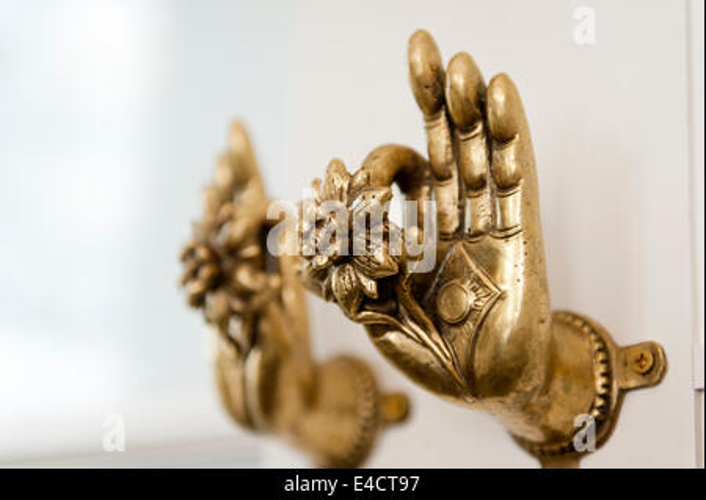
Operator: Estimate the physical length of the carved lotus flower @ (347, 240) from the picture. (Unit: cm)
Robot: From one end to the other, the carved lotus flower @ (347, 240) is roughly 5.0 centimetres.
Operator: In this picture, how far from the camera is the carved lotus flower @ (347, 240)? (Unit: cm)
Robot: The estimated depth of the carved lotus flower @ (347, 240) from the camera is 40.5 centimetres.
